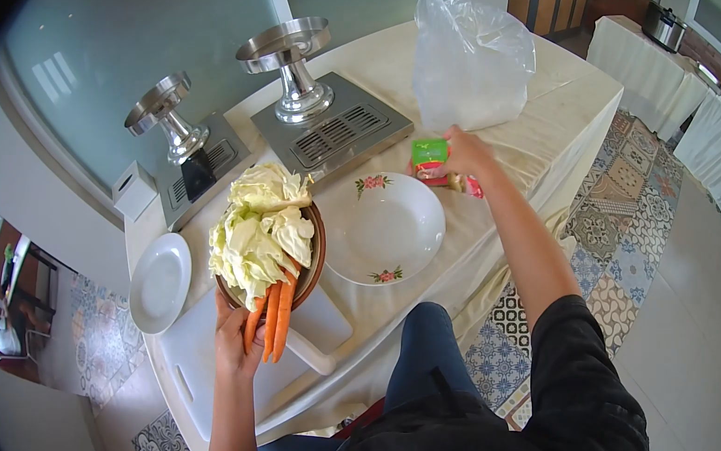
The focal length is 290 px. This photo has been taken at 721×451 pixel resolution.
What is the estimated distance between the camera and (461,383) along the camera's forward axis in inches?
19.04

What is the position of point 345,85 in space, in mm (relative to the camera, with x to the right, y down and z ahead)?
(-44, -346, 650)

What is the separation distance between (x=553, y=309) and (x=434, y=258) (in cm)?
20.0

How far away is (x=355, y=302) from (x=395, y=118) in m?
0.371

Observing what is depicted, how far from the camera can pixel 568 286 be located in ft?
0.882

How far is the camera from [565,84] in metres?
0.624

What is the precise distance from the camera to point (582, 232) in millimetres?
1104

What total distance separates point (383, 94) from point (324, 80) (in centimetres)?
16.6

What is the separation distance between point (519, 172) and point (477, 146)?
0.144 meters

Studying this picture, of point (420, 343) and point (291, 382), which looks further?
point (420, 343)

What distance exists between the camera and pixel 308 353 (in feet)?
1.201

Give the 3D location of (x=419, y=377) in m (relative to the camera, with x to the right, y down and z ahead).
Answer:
(0.114, 0.305, 0.508)

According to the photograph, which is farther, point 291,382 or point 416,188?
point 416,188

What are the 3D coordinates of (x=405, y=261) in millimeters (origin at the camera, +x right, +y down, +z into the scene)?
(68, 54, 425)

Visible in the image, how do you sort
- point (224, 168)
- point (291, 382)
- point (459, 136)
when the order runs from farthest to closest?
point (224, 168)
point (459, 136)
point (291, 382)

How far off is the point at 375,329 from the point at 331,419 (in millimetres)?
634

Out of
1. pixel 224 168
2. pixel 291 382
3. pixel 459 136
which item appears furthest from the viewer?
pixel 224 168

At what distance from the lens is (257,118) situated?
666mm

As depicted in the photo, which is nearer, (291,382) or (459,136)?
(291,382)

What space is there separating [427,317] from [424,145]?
424 millimetres

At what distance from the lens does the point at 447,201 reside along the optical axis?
1.607 ft

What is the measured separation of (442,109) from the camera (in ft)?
1.578

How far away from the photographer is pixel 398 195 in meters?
0.480
